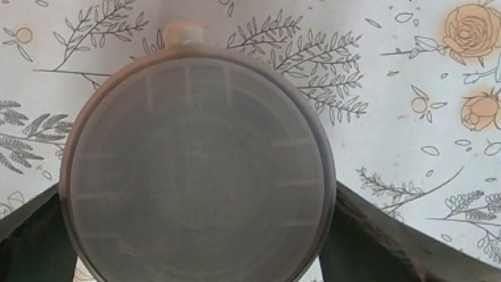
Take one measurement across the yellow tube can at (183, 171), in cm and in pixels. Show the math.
Real size ≈ 6.5 cm
Opposite edges: (100, 88), (293, 281)
Apparent size = √((293 − 100)² + (281 − 88)²) = 273 px
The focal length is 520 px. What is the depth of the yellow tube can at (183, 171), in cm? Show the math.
Depth = focal length × real size ÷ apparent size = 520 × 6.5 ÷ 273 = 12.4 cm
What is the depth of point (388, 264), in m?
0.093
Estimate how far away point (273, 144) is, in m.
0.121
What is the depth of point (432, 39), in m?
0.255
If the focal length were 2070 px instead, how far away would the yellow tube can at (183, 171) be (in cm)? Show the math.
Depth = focal length × real size ÷ apparent size = 2070 × 6.5 ÷ 273 = 49.3 cm
